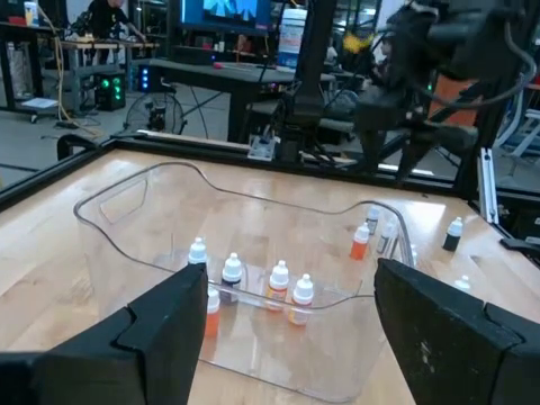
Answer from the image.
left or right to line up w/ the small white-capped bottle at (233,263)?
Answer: left
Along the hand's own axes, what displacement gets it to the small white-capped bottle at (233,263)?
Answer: 3.2 cm left, 11.6 cm down and 21.5 cm forward
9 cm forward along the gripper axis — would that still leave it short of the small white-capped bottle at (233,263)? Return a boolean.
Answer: True
